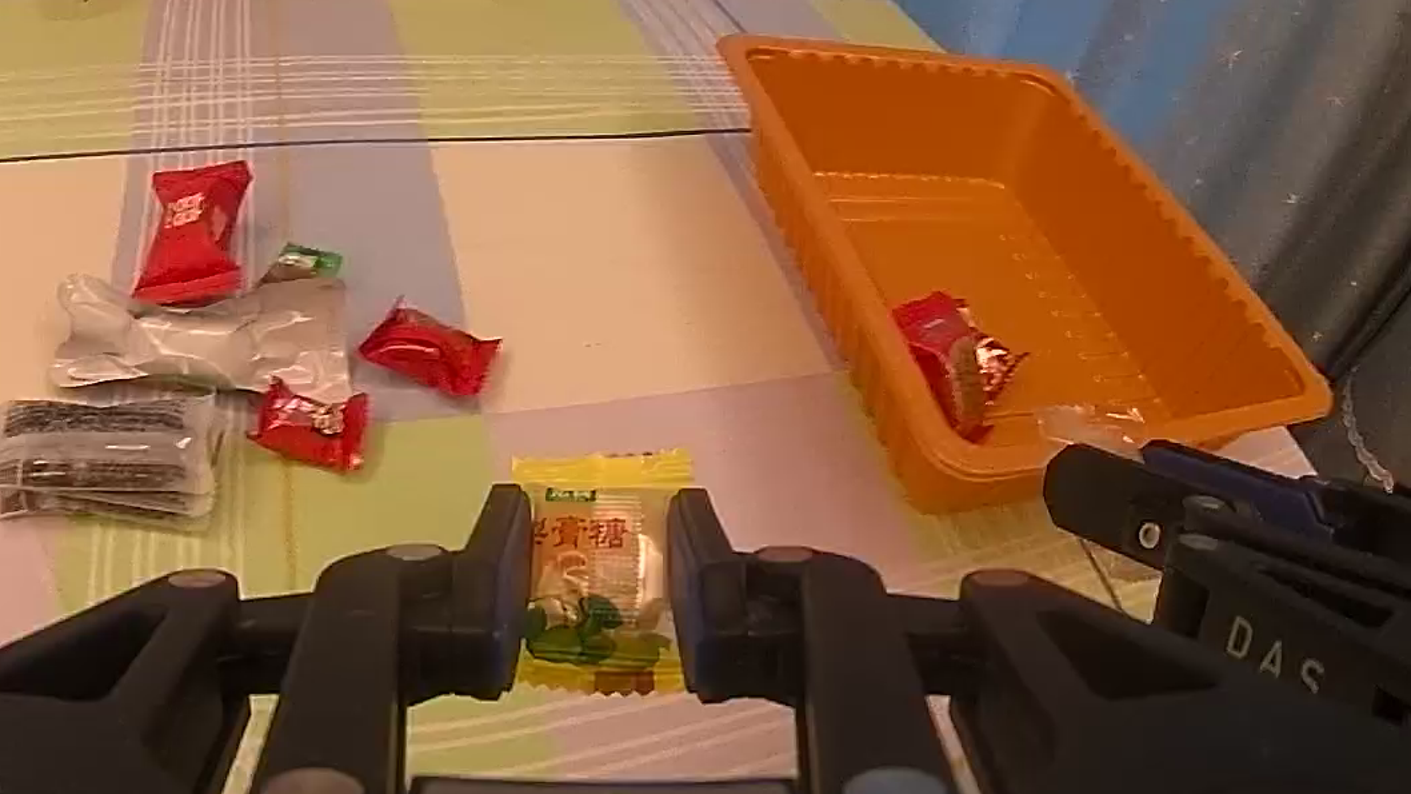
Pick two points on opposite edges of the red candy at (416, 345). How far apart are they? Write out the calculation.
Physical size ≈ 4.5 cm
Edge pixels: (373, 329), (486, 372)
Apparent size = sqrt((486 - 373)^2 + (372 - 329)^2) = 121 px
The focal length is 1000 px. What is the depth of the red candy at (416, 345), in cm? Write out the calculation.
Depth = focal length * physical size / apparent size = 1000 * 4.5 / 121 = 37.2 cm
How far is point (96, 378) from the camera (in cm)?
33.0
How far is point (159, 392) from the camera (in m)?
0.338
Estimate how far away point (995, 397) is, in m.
0.402
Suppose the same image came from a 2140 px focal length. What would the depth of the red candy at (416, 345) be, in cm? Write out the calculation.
Depth = focal length * physical size / apparent size = 2140 * 4.5 / 121 = 79.6 cm
